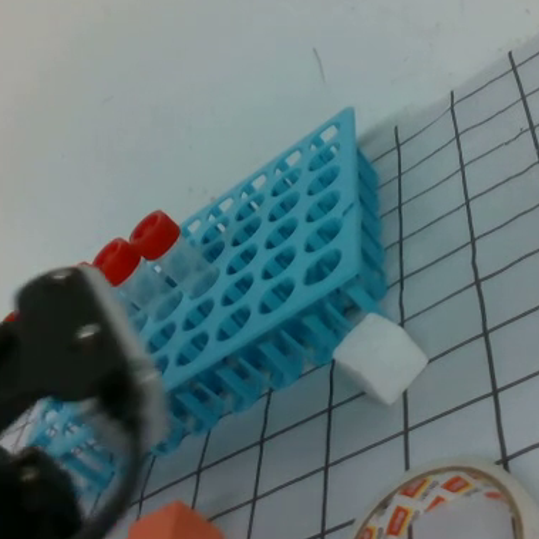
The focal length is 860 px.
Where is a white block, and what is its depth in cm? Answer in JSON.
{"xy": [379, 356], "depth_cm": 38.6}
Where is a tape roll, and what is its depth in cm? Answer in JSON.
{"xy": [435, 485], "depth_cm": 32.8}
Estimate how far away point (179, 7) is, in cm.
53.3
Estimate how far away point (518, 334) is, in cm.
36.8
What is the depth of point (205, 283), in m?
0.49
